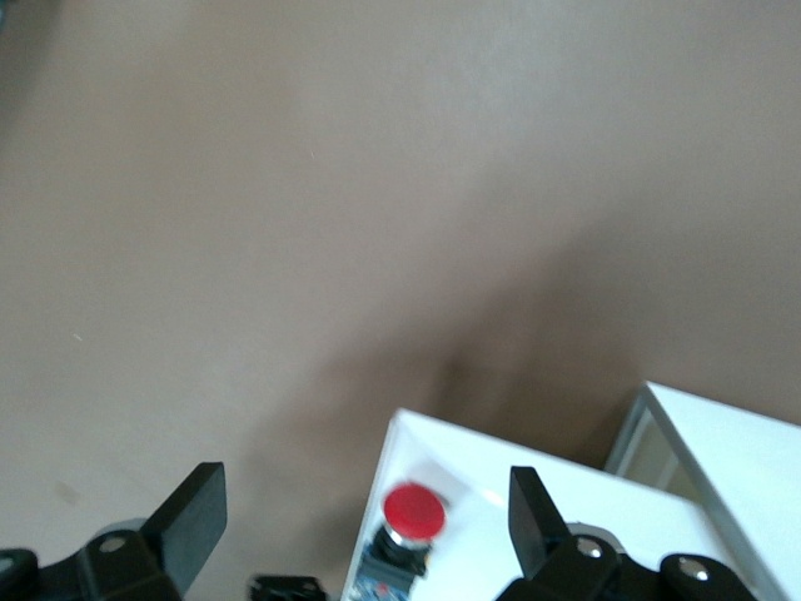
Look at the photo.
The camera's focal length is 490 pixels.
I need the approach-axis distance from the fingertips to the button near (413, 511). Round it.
It's 10 cm.
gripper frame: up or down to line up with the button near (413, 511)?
Move the gripper down.
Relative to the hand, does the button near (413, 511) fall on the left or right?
Right, no doubt.
